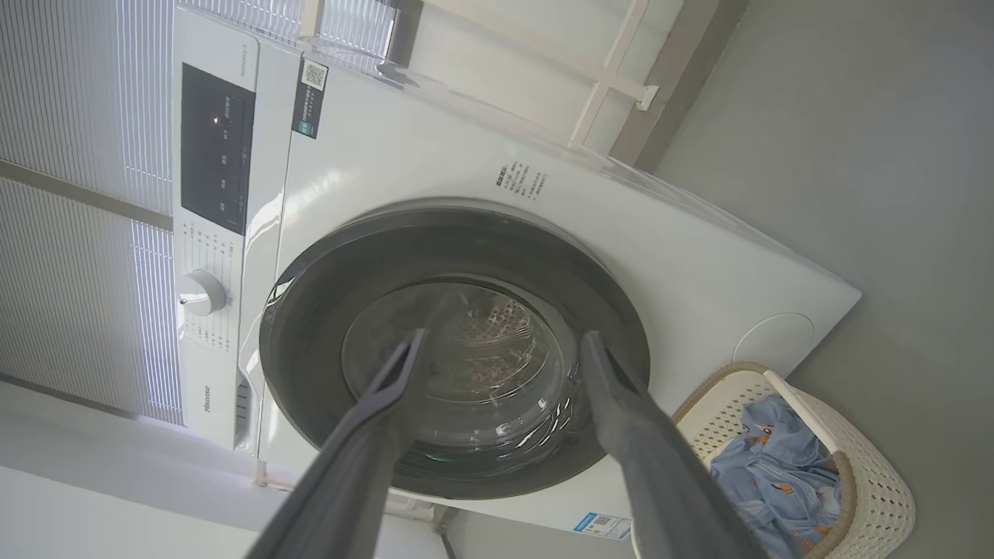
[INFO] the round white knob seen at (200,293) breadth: 5.7 cm
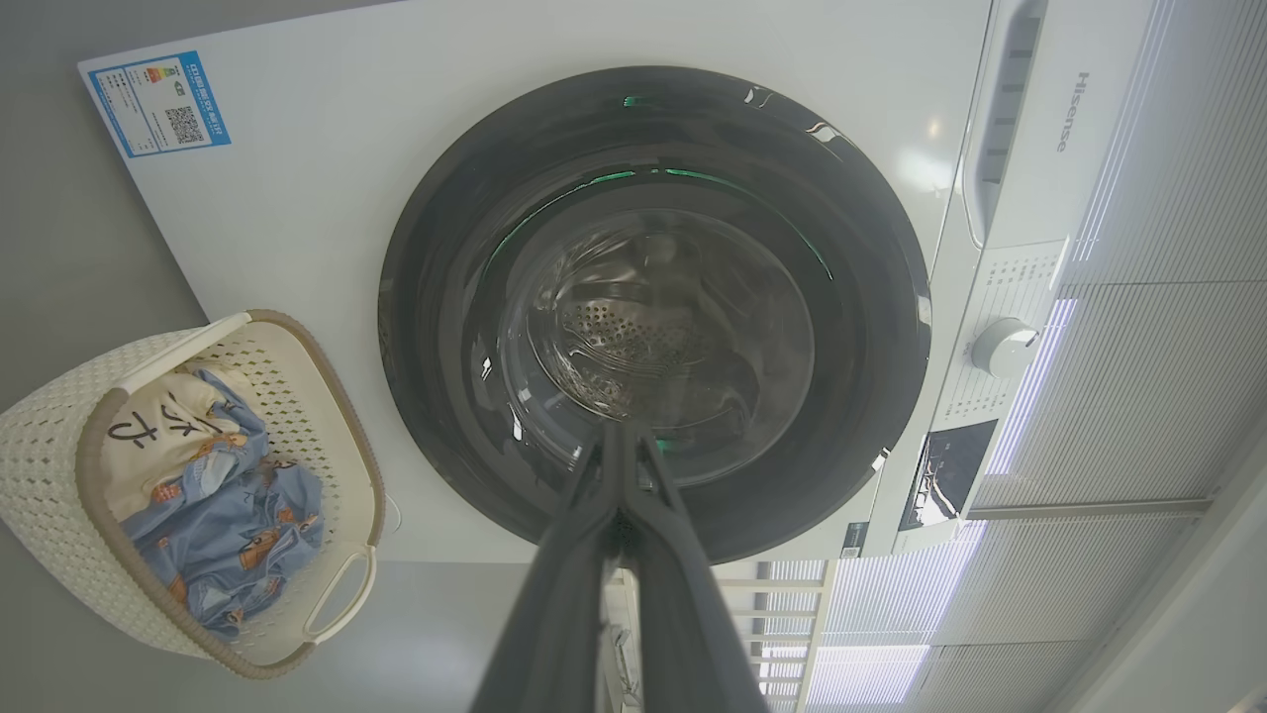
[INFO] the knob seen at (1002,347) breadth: 5.2 cm
